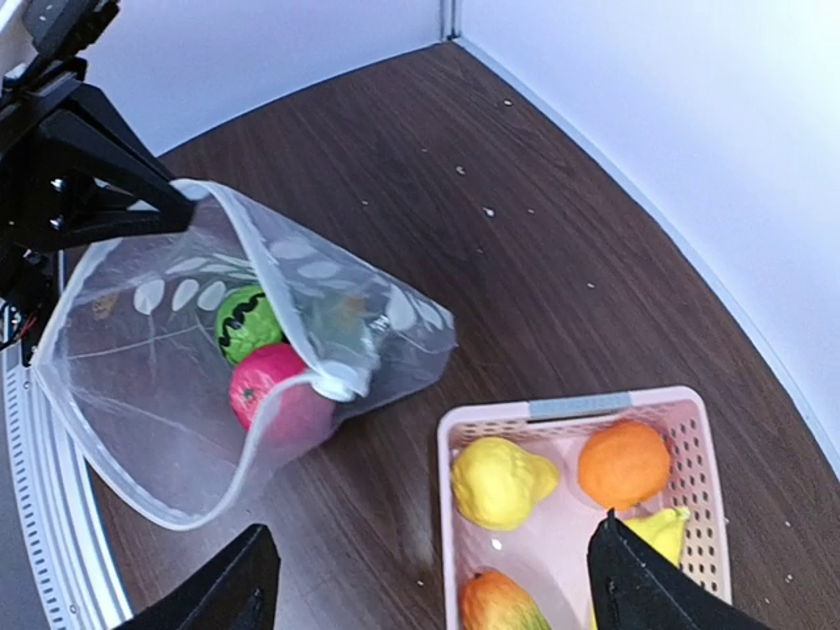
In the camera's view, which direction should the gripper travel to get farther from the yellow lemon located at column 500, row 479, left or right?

left

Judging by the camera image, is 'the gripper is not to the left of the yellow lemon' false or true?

false

